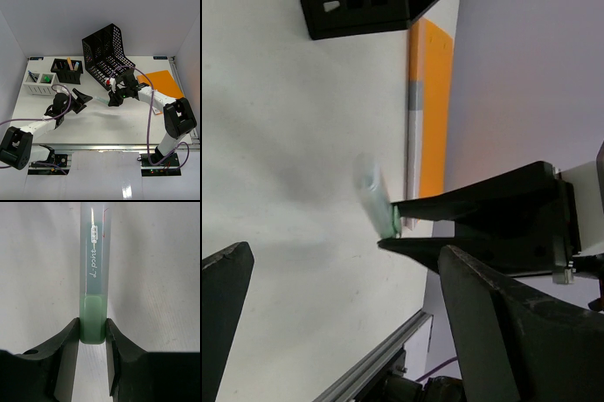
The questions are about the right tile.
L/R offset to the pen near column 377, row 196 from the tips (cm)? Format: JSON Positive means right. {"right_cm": 1.9}
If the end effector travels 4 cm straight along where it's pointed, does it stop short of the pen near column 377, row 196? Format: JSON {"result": true}
